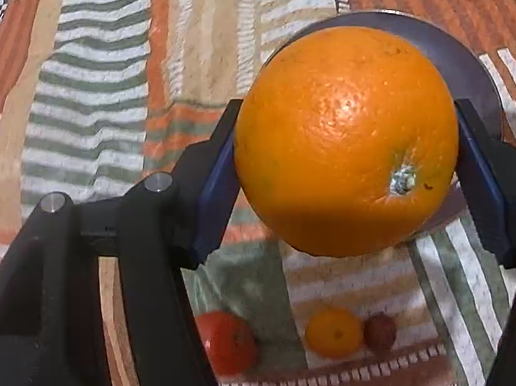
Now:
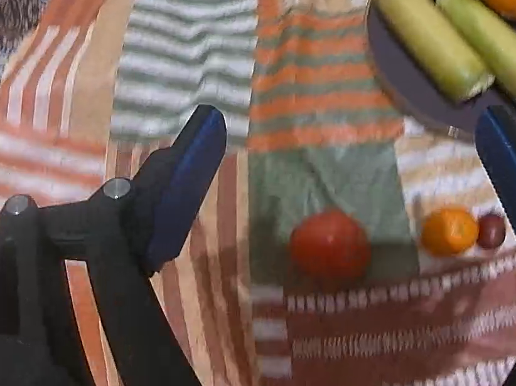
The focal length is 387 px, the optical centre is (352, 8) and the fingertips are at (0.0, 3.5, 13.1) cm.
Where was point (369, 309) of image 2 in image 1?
out of view
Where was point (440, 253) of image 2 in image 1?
[327, 354]
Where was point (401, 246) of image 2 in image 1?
[288, 345]
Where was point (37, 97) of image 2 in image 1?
out of view
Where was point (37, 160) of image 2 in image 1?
out of view
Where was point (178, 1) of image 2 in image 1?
[76, 89]
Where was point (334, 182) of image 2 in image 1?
[220, 280]
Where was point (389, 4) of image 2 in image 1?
[266, 96]
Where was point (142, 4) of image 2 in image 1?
[43, 93]
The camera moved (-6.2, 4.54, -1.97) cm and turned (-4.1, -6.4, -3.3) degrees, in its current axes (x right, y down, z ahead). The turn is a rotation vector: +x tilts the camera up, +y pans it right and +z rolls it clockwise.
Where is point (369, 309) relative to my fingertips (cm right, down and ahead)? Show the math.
In image 1: out of view, so can't triangulate
Depth by eye: about 17.9 cm
Right of the camera: about 1.0 cm
Down from the camera: about 18.0 cm
From the fingertips = (right, down, depth) - fingertips = (1.0, 18.0, 17.9) - (0.0, 3.5, 13.1) = (1.0, 14.5, 4.8) cm
Between the fingers? no
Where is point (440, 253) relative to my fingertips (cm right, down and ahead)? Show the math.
In image 1: (327, 354)
Lens distortion: too large to triangulate
Depth by eye: about 19.3 cm
Right of the camera: about 5.3 cm
Down from the camera: about 14.7 cm
From the fingertips = (right, down, depth) - fingertips = (5.3, 14.7, 19.3) - (0.0, 3.5, 13.1) = (5.3, 11.2, 6.2) cm
Between the fingers? no
